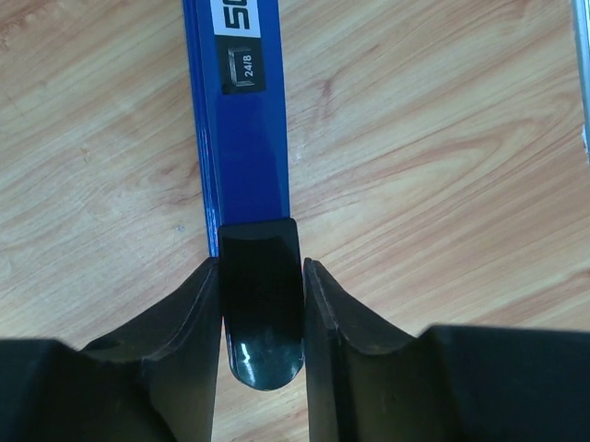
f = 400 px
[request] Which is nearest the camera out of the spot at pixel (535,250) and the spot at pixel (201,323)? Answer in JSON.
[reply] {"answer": "spot at pixel (201,323)"}
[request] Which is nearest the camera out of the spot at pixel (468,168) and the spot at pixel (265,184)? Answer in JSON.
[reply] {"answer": "spot at pixel (265,184)"}
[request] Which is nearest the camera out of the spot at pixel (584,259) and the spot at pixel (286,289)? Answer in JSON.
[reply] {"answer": "spot at pixel (286,289)"}
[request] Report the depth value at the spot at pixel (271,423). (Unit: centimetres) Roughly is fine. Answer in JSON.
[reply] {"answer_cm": 25}
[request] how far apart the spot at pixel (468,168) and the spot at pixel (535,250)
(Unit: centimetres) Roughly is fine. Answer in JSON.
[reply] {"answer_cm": 7}
